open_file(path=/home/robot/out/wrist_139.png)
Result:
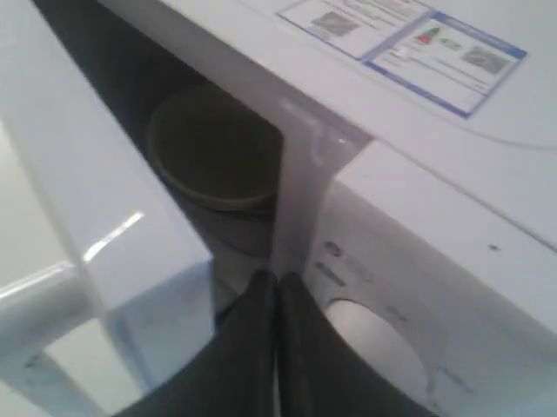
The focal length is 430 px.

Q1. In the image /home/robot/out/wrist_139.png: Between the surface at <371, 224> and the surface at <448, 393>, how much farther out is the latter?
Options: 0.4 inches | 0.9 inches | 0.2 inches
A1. 0.9 inches

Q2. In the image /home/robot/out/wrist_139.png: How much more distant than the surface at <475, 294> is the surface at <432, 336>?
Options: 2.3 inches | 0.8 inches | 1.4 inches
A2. 0.8 inches

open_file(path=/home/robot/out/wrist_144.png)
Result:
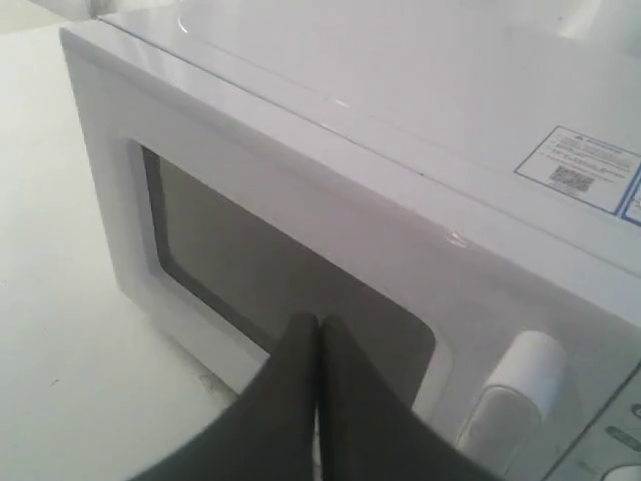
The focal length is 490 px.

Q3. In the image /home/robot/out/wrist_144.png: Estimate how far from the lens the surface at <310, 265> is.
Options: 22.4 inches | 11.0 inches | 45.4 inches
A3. 11.0 inches

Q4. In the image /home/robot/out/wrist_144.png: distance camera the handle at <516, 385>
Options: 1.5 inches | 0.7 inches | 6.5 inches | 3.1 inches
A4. 6.5 inches

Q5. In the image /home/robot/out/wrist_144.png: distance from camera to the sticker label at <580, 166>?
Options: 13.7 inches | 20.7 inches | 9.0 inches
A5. 9.0 inches

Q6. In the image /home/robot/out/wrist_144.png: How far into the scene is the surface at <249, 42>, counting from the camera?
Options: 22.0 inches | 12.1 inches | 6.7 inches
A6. 12.1 inches

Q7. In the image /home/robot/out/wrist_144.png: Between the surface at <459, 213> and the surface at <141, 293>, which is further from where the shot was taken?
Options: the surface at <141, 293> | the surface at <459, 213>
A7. the surface at <141, 293>

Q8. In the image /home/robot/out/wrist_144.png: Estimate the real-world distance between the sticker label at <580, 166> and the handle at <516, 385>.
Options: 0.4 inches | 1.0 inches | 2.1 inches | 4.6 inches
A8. 4.6 inches

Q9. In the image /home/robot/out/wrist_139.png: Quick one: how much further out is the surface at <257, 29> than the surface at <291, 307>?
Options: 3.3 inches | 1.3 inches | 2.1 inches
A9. 3.3 inches

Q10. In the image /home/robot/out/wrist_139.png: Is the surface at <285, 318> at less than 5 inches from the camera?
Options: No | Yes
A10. Yes

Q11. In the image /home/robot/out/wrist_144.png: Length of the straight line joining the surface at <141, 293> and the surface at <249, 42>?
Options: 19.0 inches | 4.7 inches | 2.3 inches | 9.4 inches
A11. 9.4 inches

